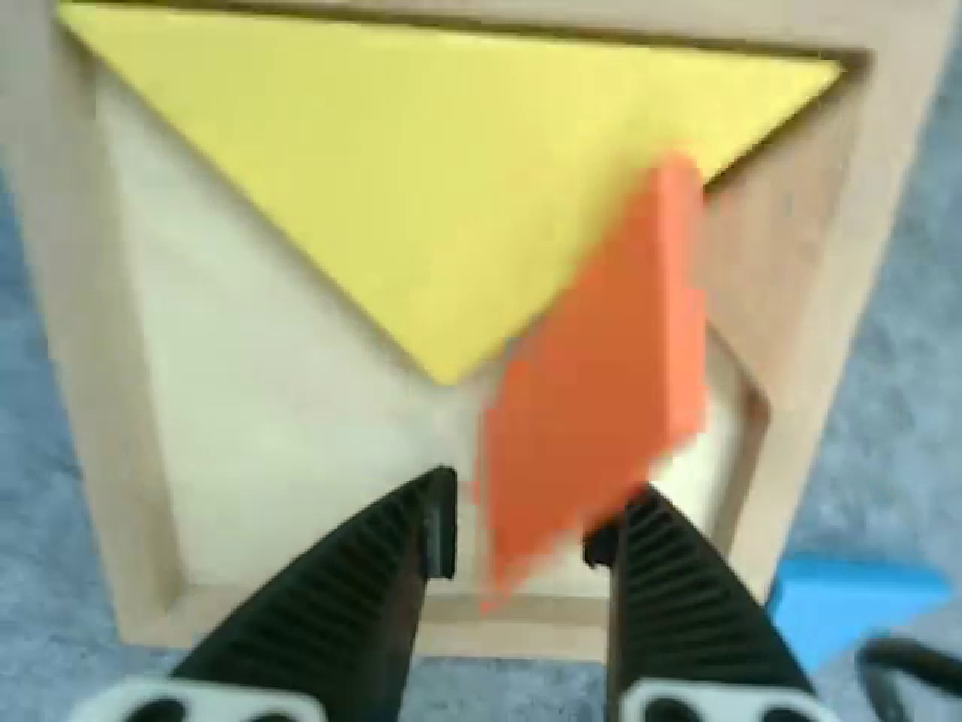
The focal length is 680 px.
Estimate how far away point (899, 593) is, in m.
0.117
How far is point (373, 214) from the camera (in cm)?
8.1
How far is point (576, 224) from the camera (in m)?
0.081
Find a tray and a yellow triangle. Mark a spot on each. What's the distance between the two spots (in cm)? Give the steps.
Tray: pixel (68, 375), depth ≈ 9.0 cm
Yellow triangle: pixel (435, 182), depth ≈ 7.9 cm
Difference across the image ≈ 5.5 cm
Depth difference = 9.0 - 7.9 = 1.1 cm
Total distance = sqrt(difference across the image^2 + depth difference^2) = sqrt(5.5^2 + 1.1^2) = 5.6 cm
